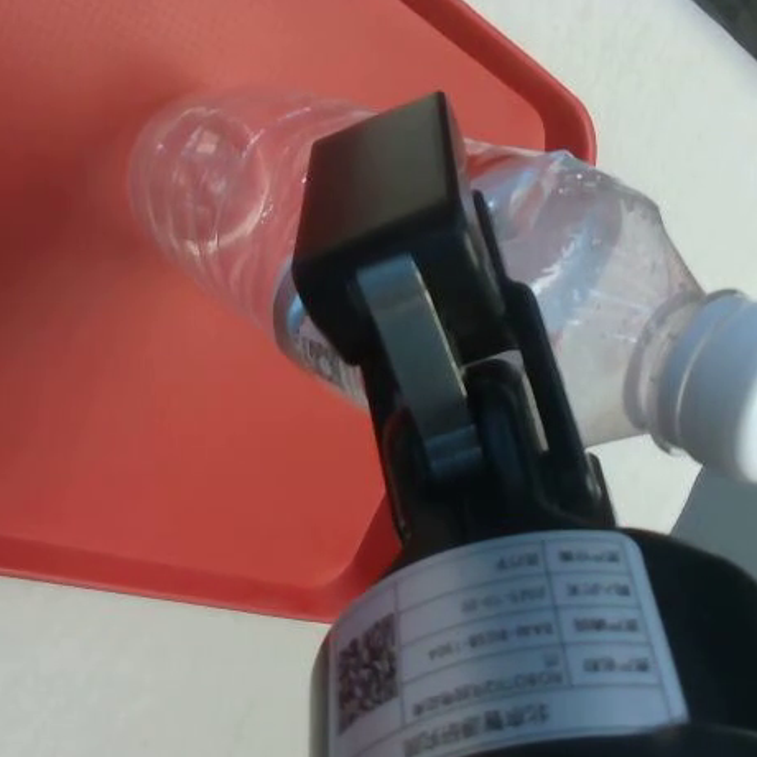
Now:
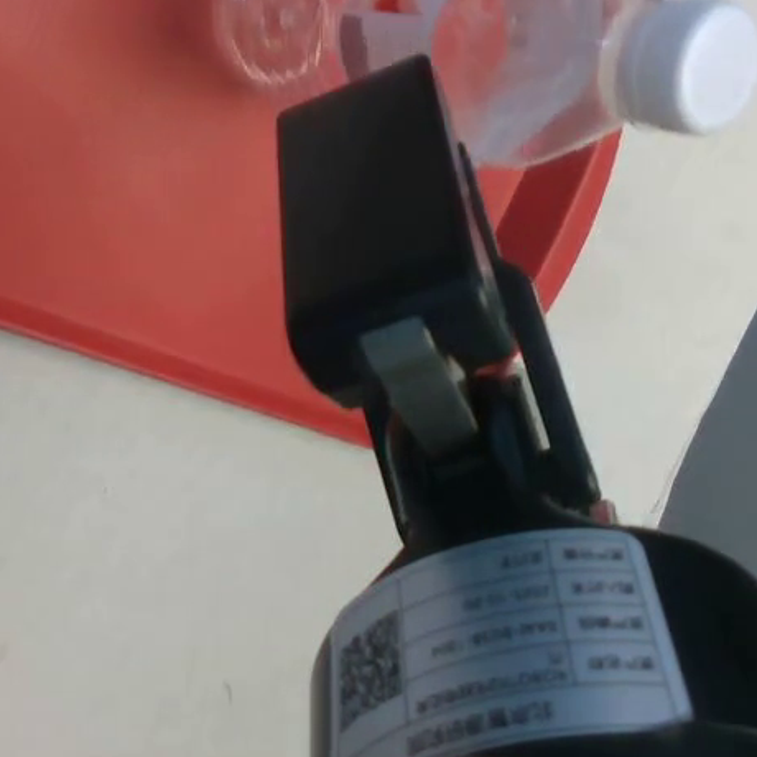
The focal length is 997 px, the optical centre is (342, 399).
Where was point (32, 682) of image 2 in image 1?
out of view
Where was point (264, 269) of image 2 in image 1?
[191, 454]
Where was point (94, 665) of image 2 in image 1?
out of view
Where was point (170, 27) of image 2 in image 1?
[71, 199]
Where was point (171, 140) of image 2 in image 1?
[76, 325]
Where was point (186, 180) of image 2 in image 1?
[95, 367]
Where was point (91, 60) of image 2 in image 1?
out of view
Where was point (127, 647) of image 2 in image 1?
out of view
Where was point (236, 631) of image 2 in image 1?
out of view
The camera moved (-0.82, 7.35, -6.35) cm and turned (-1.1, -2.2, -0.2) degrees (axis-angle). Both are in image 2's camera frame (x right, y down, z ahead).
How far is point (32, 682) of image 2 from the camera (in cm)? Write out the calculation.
Same point in image 1: out of view, so can't triangulate
Depth by eye ≈ 47.1 cm
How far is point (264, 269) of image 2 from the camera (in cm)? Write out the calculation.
Same point in image 1: (191, 454)
Lens distortion: small
Without the rotation = (191, 454) rotated by (1.1, 2.2, 0.2) degrees = (230, 434)
Parallax in y = 434 − 269 = 165 px
Pixels from centre = 434 − 399 = 35 px
Depth = (focal length × move down − pixels from centre × move ahead) ÷ parallax = (997 × 7.35 − 35 × (-6.35)) ÷ 165 = (7327.95 − (-222.25)) ÷ 165 = 7550.2 ÷ 165 = 45.8 cm
